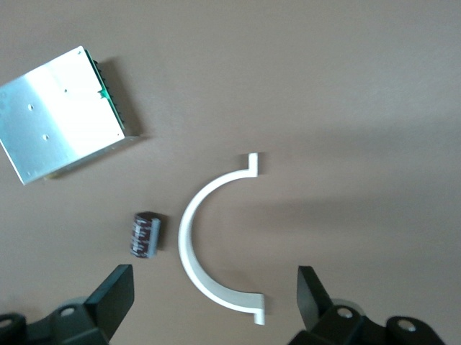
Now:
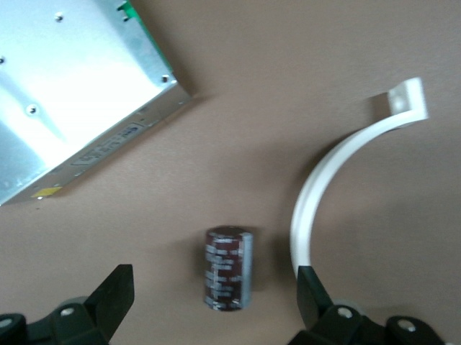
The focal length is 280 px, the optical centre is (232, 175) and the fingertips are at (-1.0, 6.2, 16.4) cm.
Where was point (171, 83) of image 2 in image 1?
[123, 137]
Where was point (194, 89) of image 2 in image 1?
[141, 131]
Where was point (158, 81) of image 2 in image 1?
[116, 134]
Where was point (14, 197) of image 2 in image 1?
[32, 181]
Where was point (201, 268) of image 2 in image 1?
[130, 232]
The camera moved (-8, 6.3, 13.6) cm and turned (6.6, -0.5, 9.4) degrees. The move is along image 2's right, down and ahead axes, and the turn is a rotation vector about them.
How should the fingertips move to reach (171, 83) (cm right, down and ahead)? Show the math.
Match in image 1: (123, 137)
Lens distortion: small
With the camera's turn undone = (123, 137) rotated by (-6.6, 0.5, -9.4) degrees = (124, 187)
Disparity in y = 187 - 83 = 104 px
Pixels from centre = 187 - 175 = 12 px
Depth = (focal length * move down - pixels from centre * move ahead) / disparity = (280 * 6.3 - 12 * 13.6) / 104 = (1764 - 163.2) / 104 = 1600.8 / 104 = 15.4 cm
Right of the camera = (x - centre x) * depth / focal length = (171 - 232) * 15.4 / 280 = -3.4 cm
Down from the camera = (y - centre y) * depth / focal length = (83 - 175) * 15.4 / 280 = -5.1 cm
From the fingertips = (right, down, depth) - fingertips = (-3.4, -5.1, 15.4) - (-1.0, 6.2, 16.4) = (-2.4, -11.3, -1.0) cm
Between the fingers? no
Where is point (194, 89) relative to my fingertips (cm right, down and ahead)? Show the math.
Match in image 1: (141, 131)
Lens distortion: small
With the camera's turn undone = (141, 131) rotated by (-6.6, 0.5, -9.4) degrees = (141, 179)
Disparity in y = 179 - 89 = 90 px
Pixels from centre = 179 - 175 = 4 px
Depth = (focal length * move down - pixels from centre * move ahead) / disparity = (280 * 6.3 - 4 * 13.6) / 90 = (1764 - 54.4) / 90 = 1709.6 / 90 = 19.0 cm
Right of the camera = (x - centre x) * depth / focal length = (194 - 232) * 19.0 / 280 = -2.6 cm
Down from the camera = (y - centre y) * depth / focal length = (89 - 175) * 19.0 / 280 = -5.8 cm
From the fingertips = (right, down, depth) - fingertips = (-2.6, -5.8, 19.0) - (-1.0, 6.2, 16.4) = (-1.6, -12.0, 2.6) cm
Between the fingers? no
